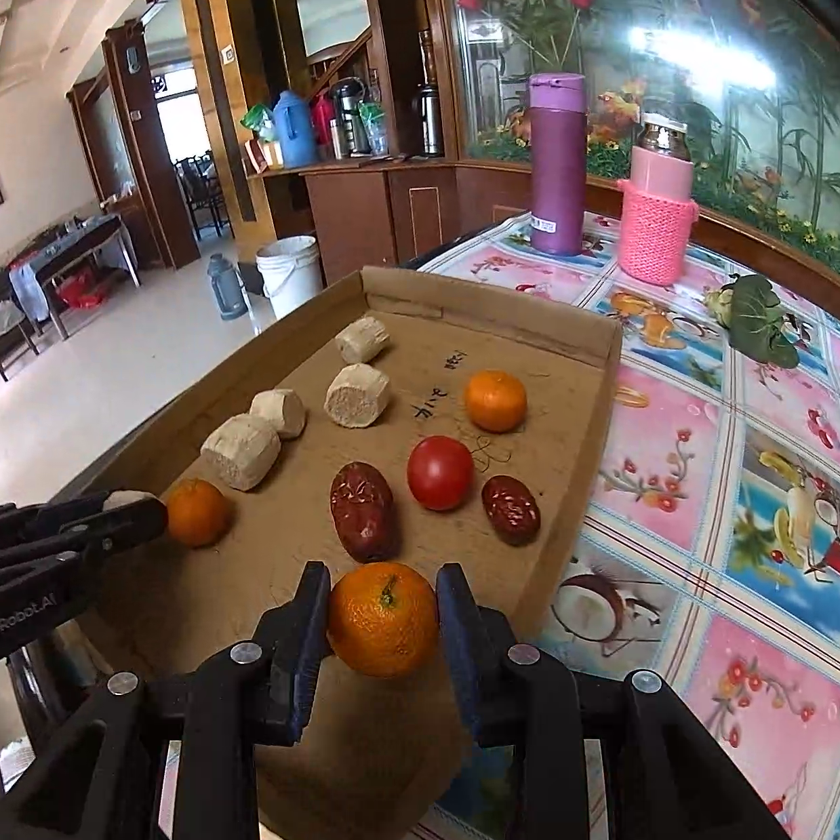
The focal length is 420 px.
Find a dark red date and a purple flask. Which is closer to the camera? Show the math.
Dark red date: pixel (511, 506), depth ≈ 16.4 cm
Purple flask: pixel (552, 151), depth ≈ 31.5 cm
Compare the depths: 16.4 < 31.5
Closer: dark red date
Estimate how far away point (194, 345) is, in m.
1.935
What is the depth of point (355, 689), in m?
0.138
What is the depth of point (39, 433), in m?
1.685
